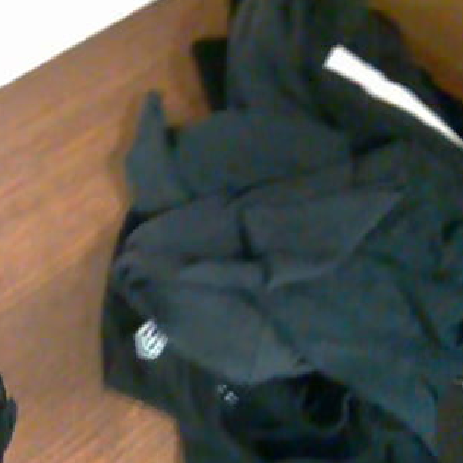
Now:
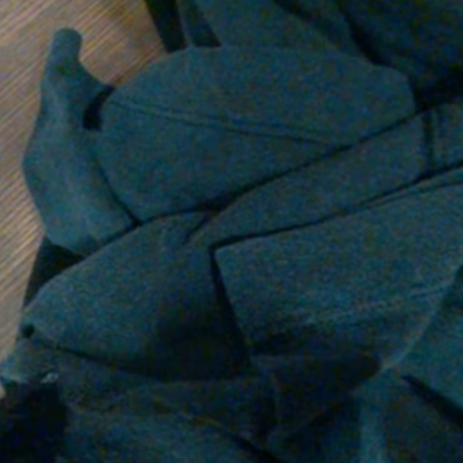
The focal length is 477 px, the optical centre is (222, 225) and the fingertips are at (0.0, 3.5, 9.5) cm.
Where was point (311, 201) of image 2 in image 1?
[292, 193]
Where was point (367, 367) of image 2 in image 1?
[314, 271]
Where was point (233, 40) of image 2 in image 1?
[257, 109]
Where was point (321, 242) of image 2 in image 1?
[297, 213]
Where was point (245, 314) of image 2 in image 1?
[254, 242]
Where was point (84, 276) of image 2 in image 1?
[167, 220]
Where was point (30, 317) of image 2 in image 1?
[133, 239]
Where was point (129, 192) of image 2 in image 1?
[193, 182]
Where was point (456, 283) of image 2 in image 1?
[363, 242]
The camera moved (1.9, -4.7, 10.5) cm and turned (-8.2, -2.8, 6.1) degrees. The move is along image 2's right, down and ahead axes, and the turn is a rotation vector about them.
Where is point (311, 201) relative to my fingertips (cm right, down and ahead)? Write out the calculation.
Same point in image 1: (292, 193)
Lens distortion: small
With the camera's turn undone = (292, 193) rotated by (8.2, 2.8, -6.1) degrees = (310, 114)
Parallax in y = 114 - 201 = -87 px
Pixels from centre = 114 - 225 = -111 px
Depth = (focal length · move down - pixels from centre · move ahead) / parallax = (477 · (-4.7) - (-111) · 10.5) / (-87) = (-2241.9 - (-1165.5)) / (-87) = -1076.4 / (-87) = 12.4 cm
Right of the camera = (x - centre x) · depth / focal length = (311 - 222) · 12.4 / 477 = 2.3 cm
Down from the camera = (y - centre y) · depth / focal length = (201 - 225) · 12.4 / 477 = -0.6 cm
Offset = (right, down, depth) - fingertips = (2.3, -0.6, 12.4) - (0.0, 3.5, 9.5) = (2.3, -4.1, 2.9) cm
Would closing now pinch that exact spot? no
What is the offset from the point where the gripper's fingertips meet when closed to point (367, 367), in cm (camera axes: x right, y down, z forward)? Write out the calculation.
Same point in image 1: (314, 271)
Lens distortion: small
With the camera's turn undone = (314, 271) rotated by (8.2, 2.8, -6.1) degrees = (339, 191)
Parallax in y = 191 - 367 = -176 px
Pixels from centre = 191 - 225 = -34 px
Depth = (focal length · move down - pixels from centre · move ahead) / parallax = (477 · (-4.7) - (-34) · 10.5) / (-176) = (-2241.9 - (-357)) / (-176) = -1884.9 / (-176) = 10.7 cm
Right of the camera = (x - centre x) · depth / focal length = (367 - 222) · 10.7 / 477 = 3.3 cm
Down from the camera = (y - centre y) · depth / focal length = (367 - 225) · 10.7 / 477 = 3.2 cm
Offset = (right, down, depth) - fingertips = (3.3, 3.2, 10.7) - (0.0, 3.5, 9.5) = (3.3, -0.3, 1.2) cm
Would closing now pinch that exact spot? maybe
